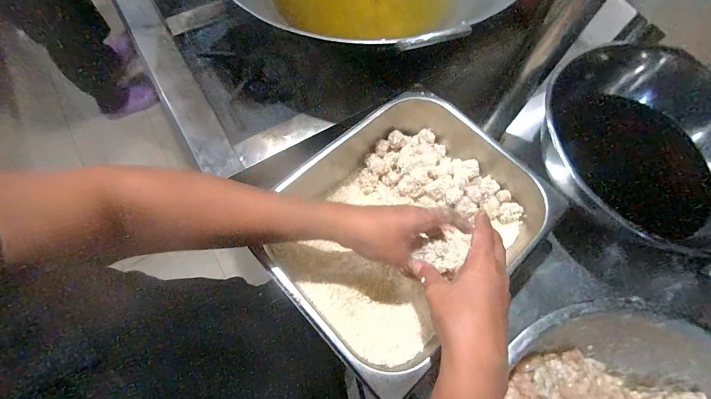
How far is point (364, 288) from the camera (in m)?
0.394
